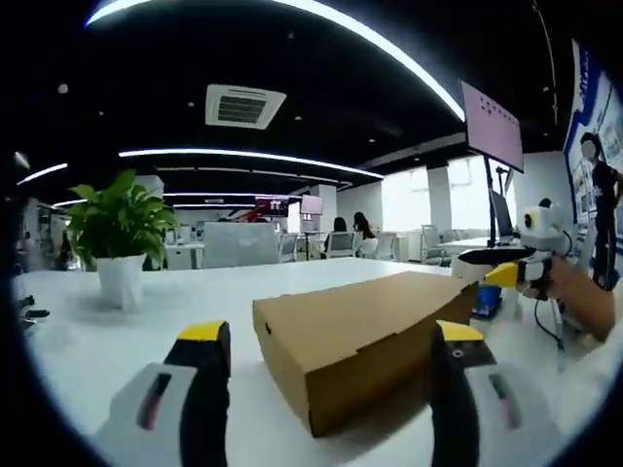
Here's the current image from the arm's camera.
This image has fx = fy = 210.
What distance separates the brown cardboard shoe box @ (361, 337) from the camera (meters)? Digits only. 0.15
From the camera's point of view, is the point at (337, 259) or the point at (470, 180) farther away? point at (470, 180)
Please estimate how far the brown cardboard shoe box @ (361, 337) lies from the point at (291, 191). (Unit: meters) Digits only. 6.14
